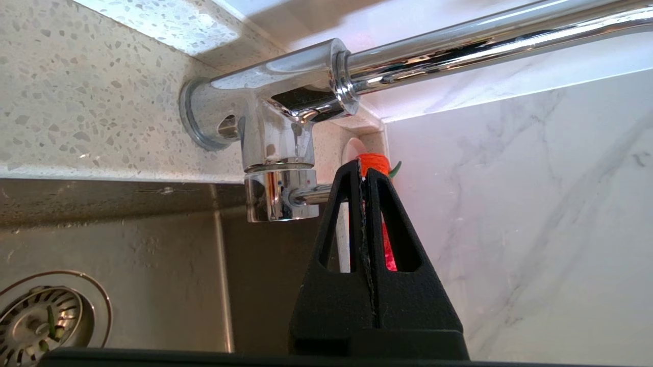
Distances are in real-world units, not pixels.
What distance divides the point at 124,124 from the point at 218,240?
38.6 cm

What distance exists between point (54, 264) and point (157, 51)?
0.257m

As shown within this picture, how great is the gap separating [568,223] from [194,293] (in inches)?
21.77

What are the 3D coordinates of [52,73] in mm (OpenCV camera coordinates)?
(-138, -56, 164)

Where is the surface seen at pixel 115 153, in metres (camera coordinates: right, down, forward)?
(-0.121, -0.019, 0.187)

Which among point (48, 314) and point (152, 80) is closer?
point (152, 80)

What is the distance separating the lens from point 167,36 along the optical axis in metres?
0.220

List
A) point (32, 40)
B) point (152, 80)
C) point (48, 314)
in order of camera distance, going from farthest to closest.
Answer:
point (48, 314) > point (152, 80) > point (32, 40)

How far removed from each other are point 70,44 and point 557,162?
563 mm

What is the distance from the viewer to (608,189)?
451mm

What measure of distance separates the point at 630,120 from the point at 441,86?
0.868 ft

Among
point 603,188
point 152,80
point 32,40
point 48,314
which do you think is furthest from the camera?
point 603,188

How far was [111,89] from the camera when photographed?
0.625ft

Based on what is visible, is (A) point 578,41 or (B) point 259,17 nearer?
(A) point 578,41

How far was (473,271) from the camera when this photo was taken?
520 millimetres

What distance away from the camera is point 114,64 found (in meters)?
0.194

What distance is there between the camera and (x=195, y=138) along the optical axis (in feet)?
0.793

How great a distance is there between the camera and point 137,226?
42.2 centimetres

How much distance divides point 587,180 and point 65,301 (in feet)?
2.164

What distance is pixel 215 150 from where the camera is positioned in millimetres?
258

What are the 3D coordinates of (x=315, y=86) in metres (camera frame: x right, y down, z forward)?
(-0.008, -0.063, 0.209)

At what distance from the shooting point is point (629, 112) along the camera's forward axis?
1.479ft

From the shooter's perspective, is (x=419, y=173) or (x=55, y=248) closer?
(x=55, y=248)
